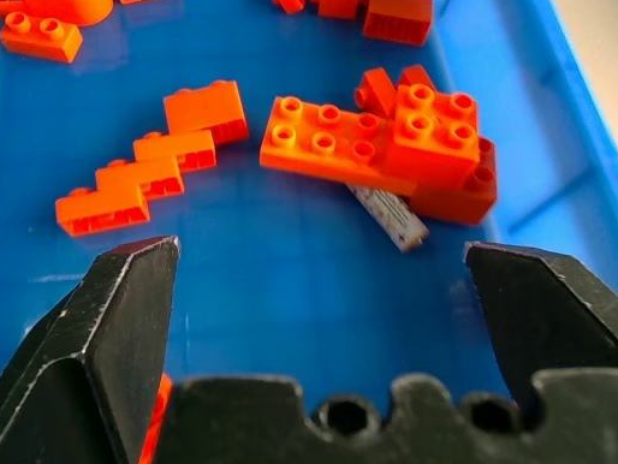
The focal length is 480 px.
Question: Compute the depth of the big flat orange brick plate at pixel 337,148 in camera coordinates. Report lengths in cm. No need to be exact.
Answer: 18cm

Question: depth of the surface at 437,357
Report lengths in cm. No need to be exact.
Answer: 17cm

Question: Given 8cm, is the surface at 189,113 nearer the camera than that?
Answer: Nope

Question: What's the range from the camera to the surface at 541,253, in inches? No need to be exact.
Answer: 3in

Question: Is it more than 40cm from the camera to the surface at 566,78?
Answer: Nope

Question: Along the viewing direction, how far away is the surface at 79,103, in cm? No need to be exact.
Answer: 20cm

